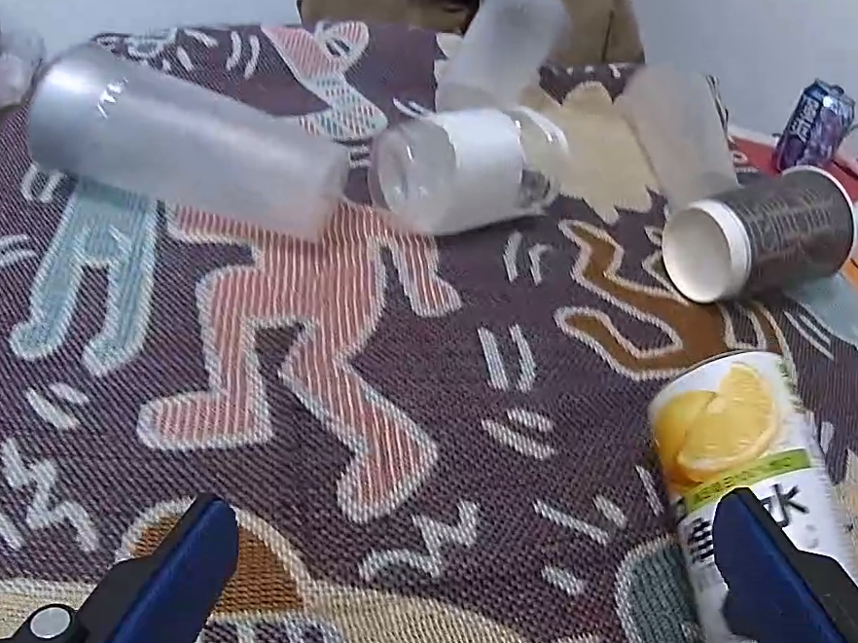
Q: To shift a digital zoom from framing the bottle seen at (x=464, y=169) to framing the frosted cup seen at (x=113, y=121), which horizontal direction must the view pan in the image, right or left?
A: left
Q: From the camera's view, does putting your hand on the right side of the bottle seen at (x=464, y=169) and pushing move the bottle seen at (x=464, y=169) toward the frosted cup?
A: yes
